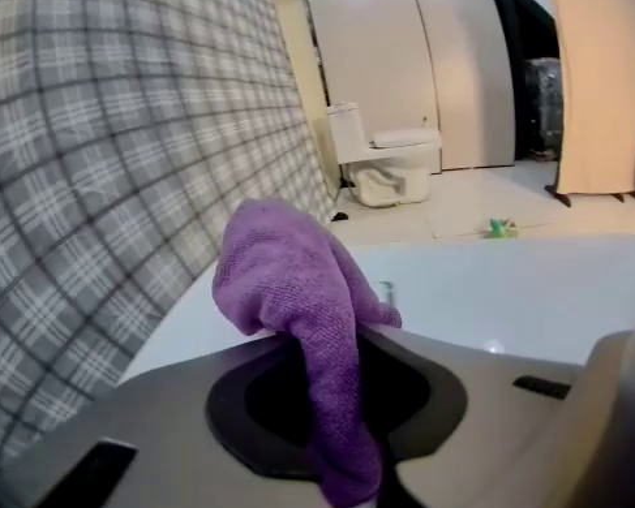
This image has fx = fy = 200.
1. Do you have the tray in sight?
No.
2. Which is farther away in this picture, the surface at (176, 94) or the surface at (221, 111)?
surface at (221, 111)
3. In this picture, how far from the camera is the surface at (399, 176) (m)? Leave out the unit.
1.084
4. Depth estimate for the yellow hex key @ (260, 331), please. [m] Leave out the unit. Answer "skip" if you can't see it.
skip
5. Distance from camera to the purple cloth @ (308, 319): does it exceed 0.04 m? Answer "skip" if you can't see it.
Yes.
